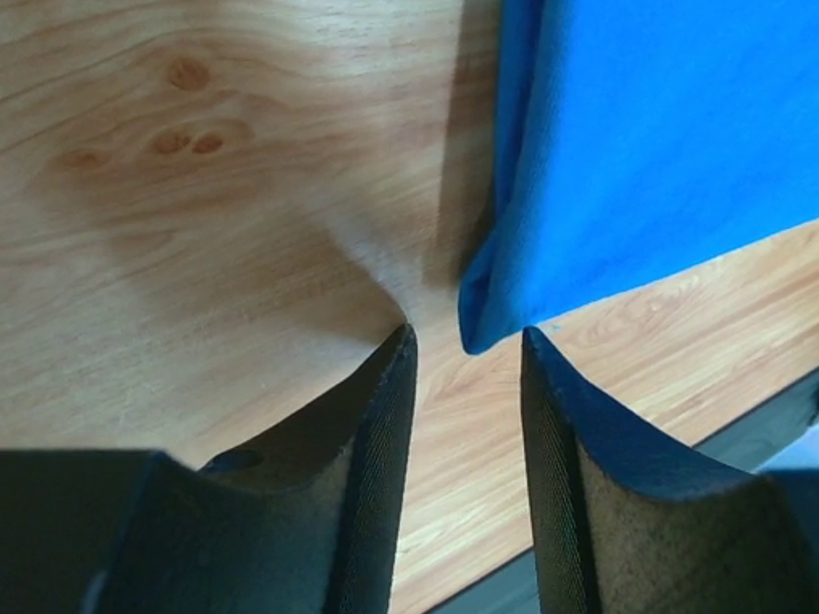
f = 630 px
Q: Estimate the camera's range to the blue cloth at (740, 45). In mm, please. Digits only.
A: 133
Q: how far is the blue cloth off the gripper centerline, left or right, in mm? Digits only. Positive means right.
A: 58
